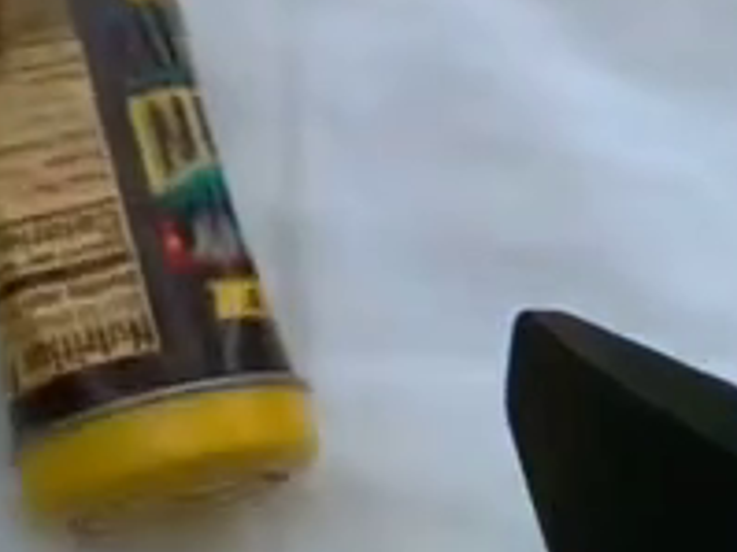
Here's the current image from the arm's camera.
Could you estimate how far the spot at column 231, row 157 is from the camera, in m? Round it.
0.23 m

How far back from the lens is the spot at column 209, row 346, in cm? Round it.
18 cm

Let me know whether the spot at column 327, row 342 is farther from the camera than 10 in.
no

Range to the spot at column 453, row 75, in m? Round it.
0.24 m

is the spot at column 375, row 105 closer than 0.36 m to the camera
yes

